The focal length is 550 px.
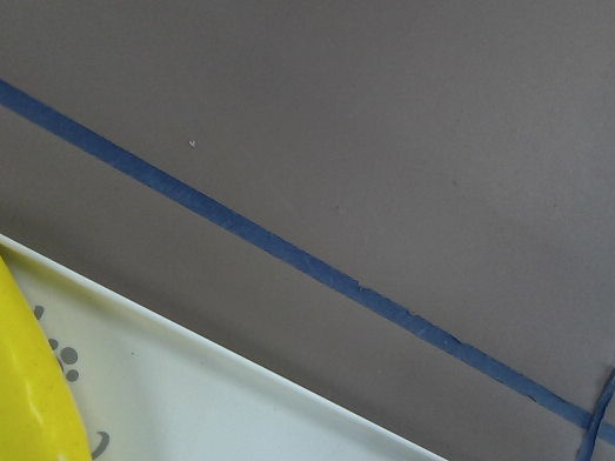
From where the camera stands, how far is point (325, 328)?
0.27 metres

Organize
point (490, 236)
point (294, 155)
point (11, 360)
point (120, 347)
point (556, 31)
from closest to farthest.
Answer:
1. point (11, 360)
2. point (120, 347)
3. point (294, 155)
4. point (490, 236)
5. point (556, 31)

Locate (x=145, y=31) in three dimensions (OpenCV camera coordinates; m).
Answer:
(-0.078, -0.096, 0.270)

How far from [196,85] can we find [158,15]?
0.04 meters

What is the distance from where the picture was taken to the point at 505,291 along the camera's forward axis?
30.4cm

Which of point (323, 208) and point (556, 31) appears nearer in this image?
point (323, 208)

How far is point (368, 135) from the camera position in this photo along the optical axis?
0.29 metres

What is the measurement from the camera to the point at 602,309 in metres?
0.32

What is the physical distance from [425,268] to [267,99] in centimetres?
12.1

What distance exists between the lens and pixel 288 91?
0.28 metres

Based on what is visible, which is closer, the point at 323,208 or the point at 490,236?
the point at 323,208

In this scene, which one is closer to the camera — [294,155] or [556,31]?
[294,155]

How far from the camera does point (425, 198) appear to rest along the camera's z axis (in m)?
0.30

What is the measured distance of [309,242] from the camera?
278mm

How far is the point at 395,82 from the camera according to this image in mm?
303

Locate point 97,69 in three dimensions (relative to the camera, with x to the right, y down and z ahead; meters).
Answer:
(-0.098, -0.075, 0.261)

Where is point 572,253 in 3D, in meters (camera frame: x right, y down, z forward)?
(0.158, 0.014, 0.320)

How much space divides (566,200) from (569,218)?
0.01 metres

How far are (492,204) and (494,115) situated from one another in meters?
0.05

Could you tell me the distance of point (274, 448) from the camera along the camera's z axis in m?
0.26

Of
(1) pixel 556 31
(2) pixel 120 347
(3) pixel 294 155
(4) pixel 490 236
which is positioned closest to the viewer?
(2) pixel 120 347

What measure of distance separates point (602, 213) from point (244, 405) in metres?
0.24

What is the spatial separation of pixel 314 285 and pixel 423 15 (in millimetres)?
167
